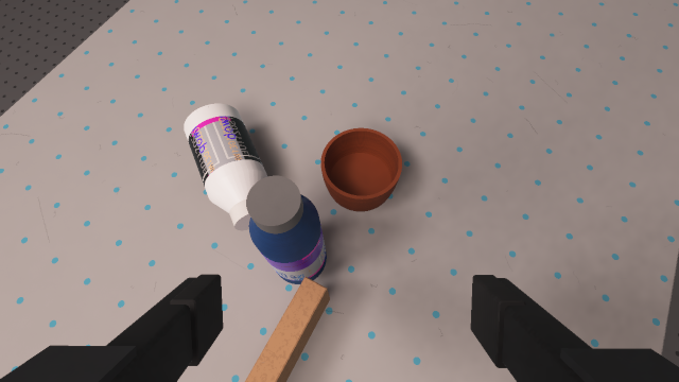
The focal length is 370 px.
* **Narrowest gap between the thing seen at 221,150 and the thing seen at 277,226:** 1.6 cm
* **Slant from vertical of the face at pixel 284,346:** 90 degrees
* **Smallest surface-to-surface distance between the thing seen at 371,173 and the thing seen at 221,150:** 4.7 cm
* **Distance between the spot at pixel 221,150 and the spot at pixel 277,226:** 13.1 cm
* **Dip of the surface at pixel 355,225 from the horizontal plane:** 0 degrees
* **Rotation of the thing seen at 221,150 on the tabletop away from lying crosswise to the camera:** 64 degrees
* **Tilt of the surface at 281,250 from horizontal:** 69 degrees
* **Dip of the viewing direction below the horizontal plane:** 65 degrees
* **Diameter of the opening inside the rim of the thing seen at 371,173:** 6.2 cm
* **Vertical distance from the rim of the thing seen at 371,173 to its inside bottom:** 3.3 cm
